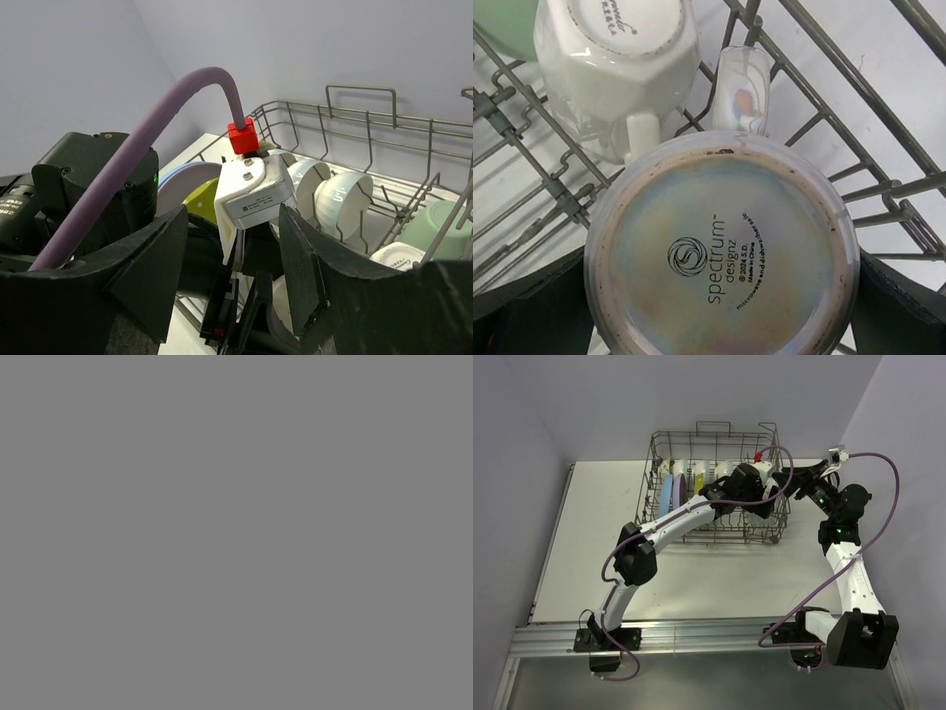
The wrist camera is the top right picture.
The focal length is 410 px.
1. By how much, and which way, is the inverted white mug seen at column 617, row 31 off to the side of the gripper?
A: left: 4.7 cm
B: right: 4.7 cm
A
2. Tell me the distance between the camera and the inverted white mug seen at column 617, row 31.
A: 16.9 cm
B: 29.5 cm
A
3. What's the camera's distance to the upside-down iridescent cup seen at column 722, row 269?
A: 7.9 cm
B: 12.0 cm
B
